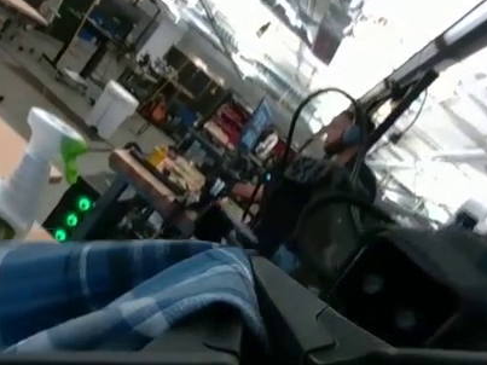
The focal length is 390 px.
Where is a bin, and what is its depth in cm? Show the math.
Position in the image: (116, 106)
Edge pixels: (96, 126), (126, 91)
Size in pixels = sqrt((126 - 96)**2 + (126 - 91)**2) = 46 px
Real size ~ 58.7 cm
Depth = focal length * real size / size in pixels = 390 * 58.7 / 46 = 497.7 cm
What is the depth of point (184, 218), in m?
1.628
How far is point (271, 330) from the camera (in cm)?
7.8
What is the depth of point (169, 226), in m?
1.643
